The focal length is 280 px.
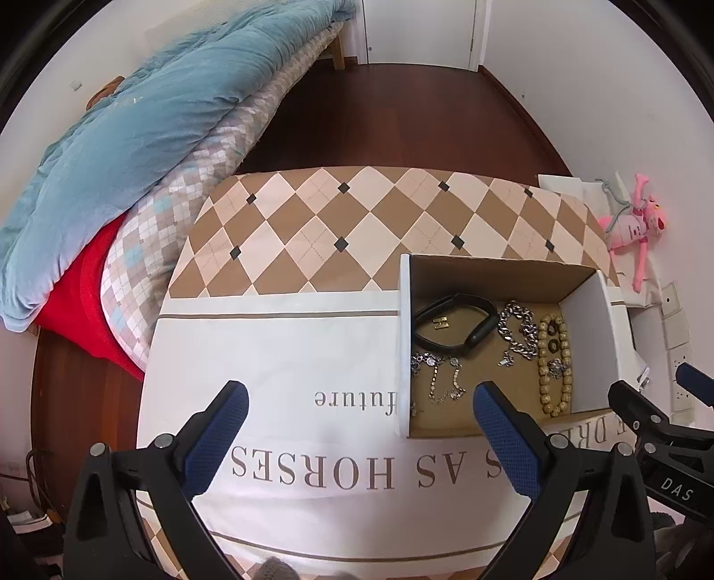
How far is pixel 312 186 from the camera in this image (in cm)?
31.4

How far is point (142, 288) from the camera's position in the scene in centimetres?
27.7

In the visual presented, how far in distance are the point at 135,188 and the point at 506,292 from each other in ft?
1.603

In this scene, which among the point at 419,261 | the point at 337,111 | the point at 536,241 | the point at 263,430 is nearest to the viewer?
the point at 419,261

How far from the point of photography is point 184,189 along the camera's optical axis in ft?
1.104

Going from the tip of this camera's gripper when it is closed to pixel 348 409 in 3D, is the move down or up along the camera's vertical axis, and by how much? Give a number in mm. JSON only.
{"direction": "down", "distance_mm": 52}

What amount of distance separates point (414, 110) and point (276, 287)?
137.8 cm

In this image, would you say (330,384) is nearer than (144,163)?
Yes

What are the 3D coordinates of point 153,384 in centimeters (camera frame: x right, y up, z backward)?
(-22.5, -8.9, -22.8)

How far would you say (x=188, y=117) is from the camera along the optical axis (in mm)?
299

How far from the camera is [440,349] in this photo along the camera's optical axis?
0.692 ft

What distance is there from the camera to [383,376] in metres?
0.222

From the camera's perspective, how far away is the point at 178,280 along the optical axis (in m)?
0.276

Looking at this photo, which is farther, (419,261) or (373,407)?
(373,407)

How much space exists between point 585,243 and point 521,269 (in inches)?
7.49

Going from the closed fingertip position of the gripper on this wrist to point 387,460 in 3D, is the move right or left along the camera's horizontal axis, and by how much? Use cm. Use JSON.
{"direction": "right", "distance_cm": 2.3}

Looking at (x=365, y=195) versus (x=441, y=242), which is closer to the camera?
(x=441, y=242)

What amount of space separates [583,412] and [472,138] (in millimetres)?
1271

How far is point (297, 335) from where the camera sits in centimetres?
24.1

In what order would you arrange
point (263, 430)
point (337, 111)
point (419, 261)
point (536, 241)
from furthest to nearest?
1. point (337, 111)
2. point (536, 241)
3. point (263, 430)
4. point (419, 261)

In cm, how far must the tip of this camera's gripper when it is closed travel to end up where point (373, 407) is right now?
9.7

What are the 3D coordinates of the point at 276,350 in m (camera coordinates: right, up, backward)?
(-0.074, -0.042, -0.237)

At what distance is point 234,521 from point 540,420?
0.959 feet

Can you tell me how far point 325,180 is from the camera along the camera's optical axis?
0.316 meters

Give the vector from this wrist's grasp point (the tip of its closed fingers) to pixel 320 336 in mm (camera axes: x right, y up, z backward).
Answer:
(-34, 5, -109)

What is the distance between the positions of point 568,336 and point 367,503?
242 mm

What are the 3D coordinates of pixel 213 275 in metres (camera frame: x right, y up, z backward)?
(-0.162, 0.031, -0.275)
